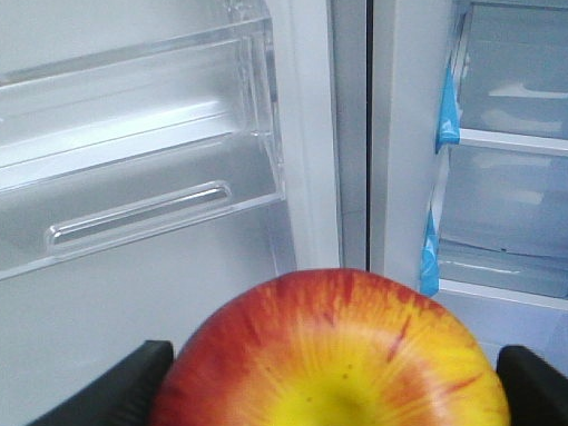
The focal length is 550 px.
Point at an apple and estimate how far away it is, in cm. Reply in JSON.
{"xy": [331, 403], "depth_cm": 9.5}
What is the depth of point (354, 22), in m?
0.318
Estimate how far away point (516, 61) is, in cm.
86.0
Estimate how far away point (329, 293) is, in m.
0.103
